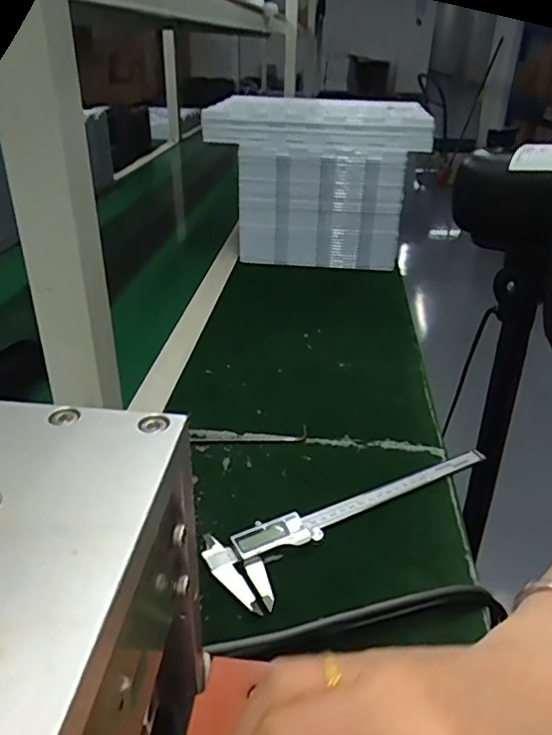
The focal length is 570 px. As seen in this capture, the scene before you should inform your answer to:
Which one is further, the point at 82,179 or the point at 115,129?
the point at 115,129

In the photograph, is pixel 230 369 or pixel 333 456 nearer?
pixel 333 456

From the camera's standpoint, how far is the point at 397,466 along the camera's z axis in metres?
0.55

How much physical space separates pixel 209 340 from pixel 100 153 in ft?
3.26

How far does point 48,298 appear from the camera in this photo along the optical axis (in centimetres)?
39.8

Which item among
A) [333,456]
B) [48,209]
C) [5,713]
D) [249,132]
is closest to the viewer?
[5,713]

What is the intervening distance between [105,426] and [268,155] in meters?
0.83

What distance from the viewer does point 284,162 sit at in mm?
926

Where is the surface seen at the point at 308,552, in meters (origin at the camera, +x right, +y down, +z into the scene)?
(0.025, 0.144, 0.441)

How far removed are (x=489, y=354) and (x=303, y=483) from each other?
38.4cm

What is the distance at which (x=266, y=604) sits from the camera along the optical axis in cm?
40.3

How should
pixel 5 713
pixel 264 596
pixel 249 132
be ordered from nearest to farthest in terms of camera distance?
1. pixel 5 713
2. pixel 264 596
3. pixel 249 132

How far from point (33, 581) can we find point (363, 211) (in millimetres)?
890

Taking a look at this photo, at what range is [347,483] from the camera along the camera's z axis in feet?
1.73

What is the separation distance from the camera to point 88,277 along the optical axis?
0.40 m

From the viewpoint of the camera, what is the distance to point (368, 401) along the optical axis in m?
0.64

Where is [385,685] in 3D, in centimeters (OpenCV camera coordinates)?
(3.6, 10.5, 18.7)

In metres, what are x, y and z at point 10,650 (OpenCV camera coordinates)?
(-0.054, 0.058, 0.116)

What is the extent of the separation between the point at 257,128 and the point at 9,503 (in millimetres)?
863

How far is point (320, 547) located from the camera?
44.5cm

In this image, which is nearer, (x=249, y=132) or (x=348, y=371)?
(x=348, y=371)

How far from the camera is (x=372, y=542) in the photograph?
0.45 metres
